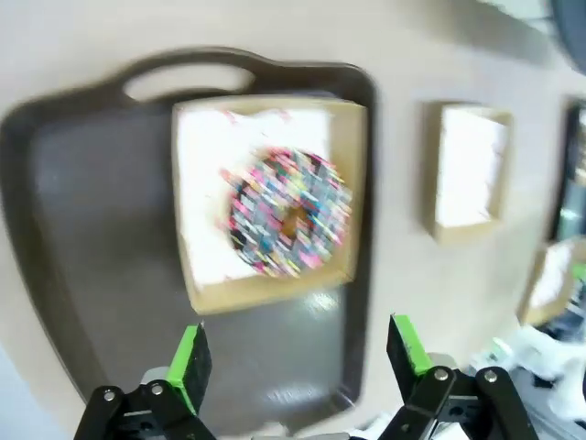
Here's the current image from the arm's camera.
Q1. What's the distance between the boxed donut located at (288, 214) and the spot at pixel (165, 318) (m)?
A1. 0.138

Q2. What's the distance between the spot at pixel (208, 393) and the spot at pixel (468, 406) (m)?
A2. 0.276

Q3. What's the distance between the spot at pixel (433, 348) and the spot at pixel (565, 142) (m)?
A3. 0.462

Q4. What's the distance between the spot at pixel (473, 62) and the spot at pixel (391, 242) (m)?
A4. 0.232

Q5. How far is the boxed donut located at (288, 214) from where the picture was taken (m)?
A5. 0.228

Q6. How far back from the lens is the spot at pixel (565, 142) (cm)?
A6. 46.4

